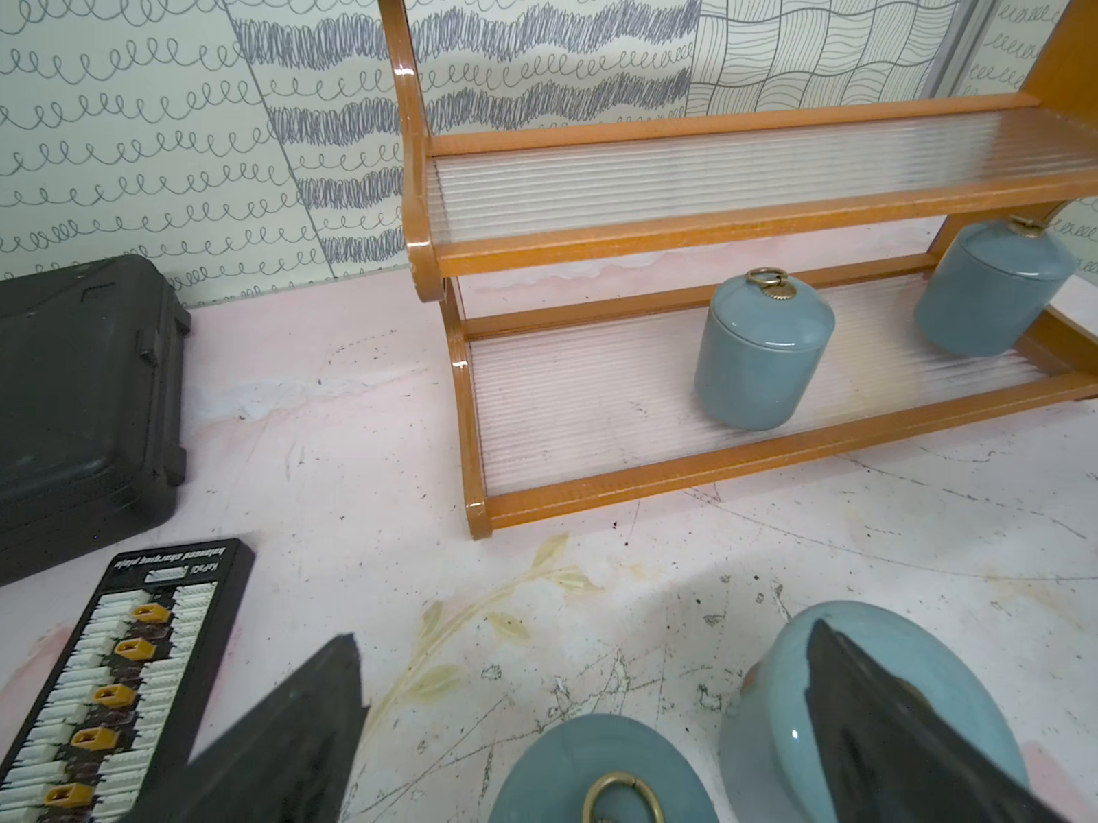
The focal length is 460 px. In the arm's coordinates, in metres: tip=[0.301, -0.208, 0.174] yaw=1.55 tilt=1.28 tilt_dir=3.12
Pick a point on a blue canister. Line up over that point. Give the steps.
Blue canister: at (768, 332)
Where the gripper would land: (586, 753)
Offset right in the picture ≈ 0.107 m
Offset up in the picture ≈ 0.189 m
Picture right, in the arm's axes = (cos(yaw), sin(yaw)) = (cos(1.55), sin(1.55)) = (0.021, 1.000)
Picture up, in the arm's axes = (-sin(yaw), cos(yaw)) = (-1.000, 0.021)
Move = offset right · picture right + offset up · picture up = 0.107 · (0.021, 1.000) + 0.189 · (-1.000, 0.021) = (-0.187, 0.111) m
Target = tip + move = (0.301, -0.208) + (-0.187, 0.111) = (0.114, -0.097) m
Distance to move = √((-0.187)² + 0.111²) = 0.217 m
Lined up to begin with (within 0.02 m)? 0.217 ≥ 0.02, so no
